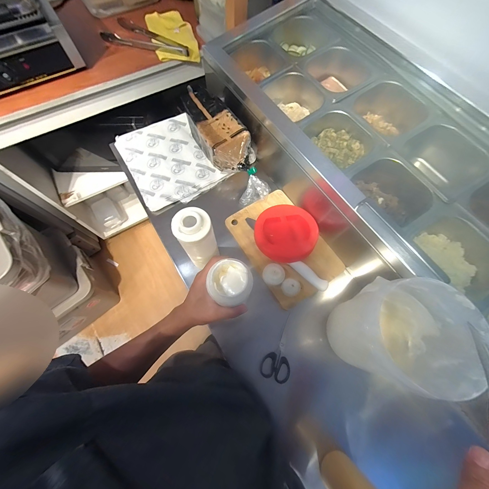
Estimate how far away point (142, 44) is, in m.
0.781
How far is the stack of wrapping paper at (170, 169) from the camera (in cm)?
69.3
